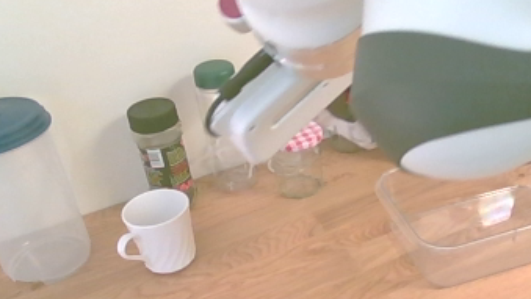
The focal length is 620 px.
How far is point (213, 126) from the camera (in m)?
0.404
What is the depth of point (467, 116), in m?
0.240
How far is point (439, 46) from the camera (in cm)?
24.0
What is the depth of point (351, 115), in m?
0.545
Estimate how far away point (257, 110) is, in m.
0.403
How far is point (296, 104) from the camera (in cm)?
43.6
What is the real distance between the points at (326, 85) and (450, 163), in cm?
20.2
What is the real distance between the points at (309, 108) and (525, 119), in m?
0.238
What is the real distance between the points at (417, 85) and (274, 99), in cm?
18.1
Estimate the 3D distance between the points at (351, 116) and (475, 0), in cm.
31.0
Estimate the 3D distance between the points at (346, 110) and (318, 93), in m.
0.088
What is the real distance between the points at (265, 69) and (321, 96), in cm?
6.8
